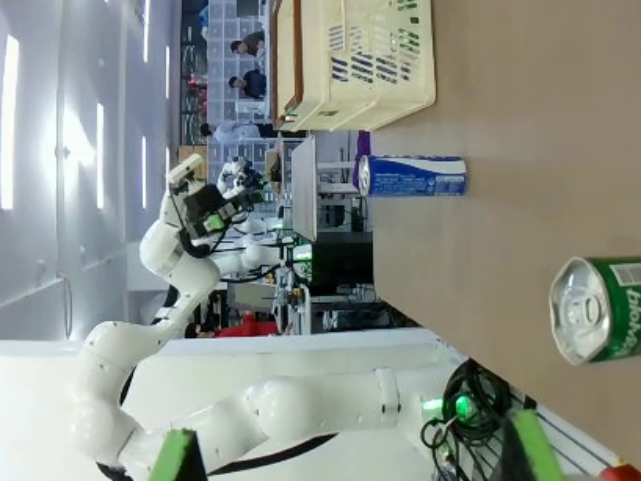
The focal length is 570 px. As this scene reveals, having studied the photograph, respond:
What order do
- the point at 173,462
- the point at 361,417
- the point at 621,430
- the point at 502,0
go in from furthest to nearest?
1. the point at 361,417
2. the point at 502,0
3. the point at 621,430
4. the point at 173,462

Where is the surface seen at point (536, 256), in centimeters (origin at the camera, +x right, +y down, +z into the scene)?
(24.6, 1.7, 61.8)

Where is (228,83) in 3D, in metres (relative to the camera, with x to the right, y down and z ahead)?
(-0.925, -1.590, 5.581)

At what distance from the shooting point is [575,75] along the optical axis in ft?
1.646

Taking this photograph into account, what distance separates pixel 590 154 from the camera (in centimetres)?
49.3

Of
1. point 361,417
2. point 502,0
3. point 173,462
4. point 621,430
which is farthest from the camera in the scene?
point 361,417

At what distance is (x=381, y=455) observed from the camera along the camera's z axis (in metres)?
1.413

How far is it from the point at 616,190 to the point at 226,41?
5641mm

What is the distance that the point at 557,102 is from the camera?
0.545 meters

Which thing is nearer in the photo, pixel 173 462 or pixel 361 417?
pixel 173 462

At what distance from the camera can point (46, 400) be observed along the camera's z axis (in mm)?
1408

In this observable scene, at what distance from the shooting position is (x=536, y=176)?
608 millimetres

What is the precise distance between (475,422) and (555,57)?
1.834 feet

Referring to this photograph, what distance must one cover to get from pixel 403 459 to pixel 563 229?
3.421 feet

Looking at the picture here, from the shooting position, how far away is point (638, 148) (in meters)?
0.413

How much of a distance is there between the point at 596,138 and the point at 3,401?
5.153ft

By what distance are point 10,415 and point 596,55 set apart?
160.7cm

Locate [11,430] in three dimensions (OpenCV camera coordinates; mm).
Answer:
(-871, 534, 1391)

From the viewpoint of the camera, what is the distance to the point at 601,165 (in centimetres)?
47.4

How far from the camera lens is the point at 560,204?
1.836 feet

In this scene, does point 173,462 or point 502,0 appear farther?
point 502,0

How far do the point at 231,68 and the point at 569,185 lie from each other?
17.877 feet
